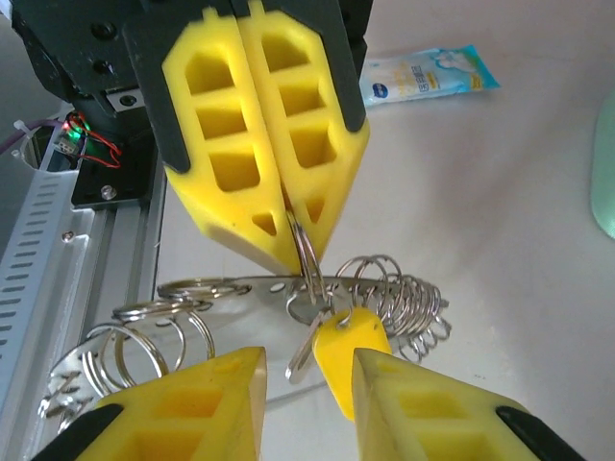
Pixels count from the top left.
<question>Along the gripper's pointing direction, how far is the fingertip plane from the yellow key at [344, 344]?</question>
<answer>0.5 inches</answer>
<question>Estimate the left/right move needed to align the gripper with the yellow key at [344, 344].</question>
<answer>Right: 0.4 inches</answer>
